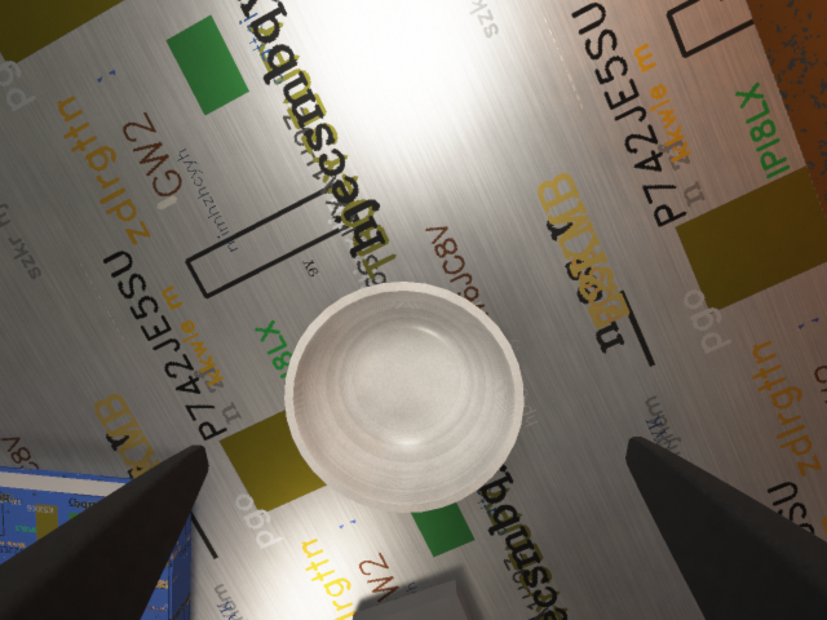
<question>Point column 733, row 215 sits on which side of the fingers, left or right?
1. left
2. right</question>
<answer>2</answer>
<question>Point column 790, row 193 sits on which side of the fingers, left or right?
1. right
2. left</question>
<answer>1</answer>
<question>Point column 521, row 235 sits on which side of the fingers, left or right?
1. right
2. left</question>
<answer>1</answer>
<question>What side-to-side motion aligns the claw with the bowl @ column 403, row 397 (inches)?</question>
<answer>left: 0.2 inches</answer>
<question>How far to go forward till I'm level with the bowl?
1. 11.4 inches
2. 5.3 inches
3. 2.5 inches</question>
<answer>3</answer>
